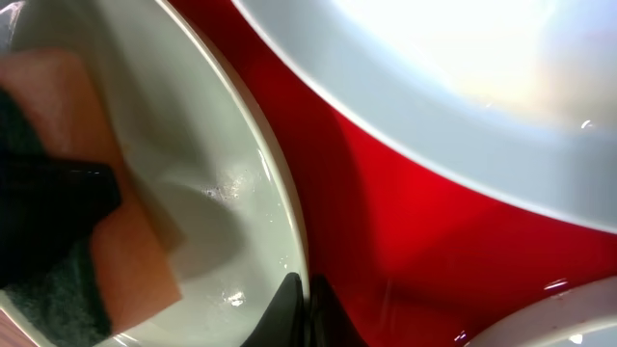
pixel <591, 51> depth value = 56 millimeters
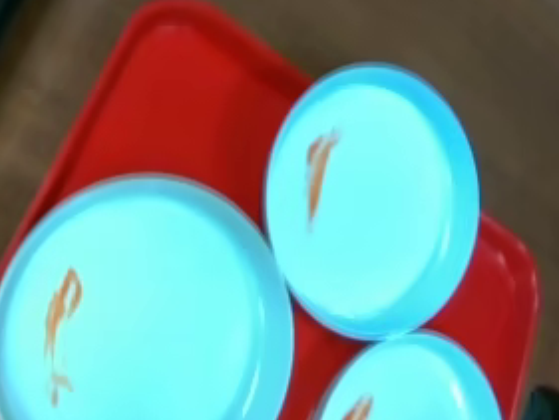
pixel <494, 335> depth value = 546 millimeters
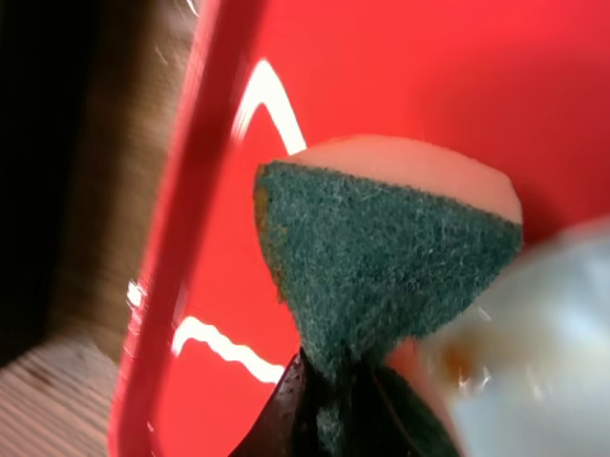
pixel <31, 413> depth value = 216 millimeters
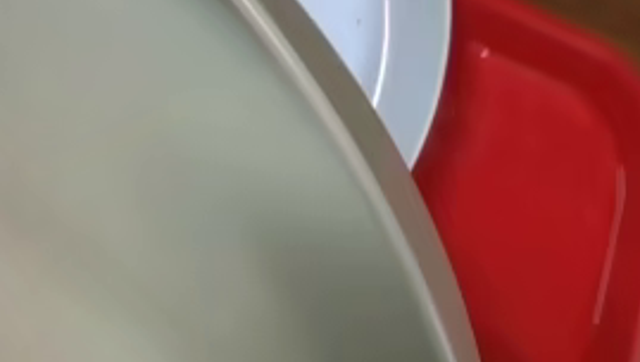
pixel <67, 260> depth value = 121 millimeters
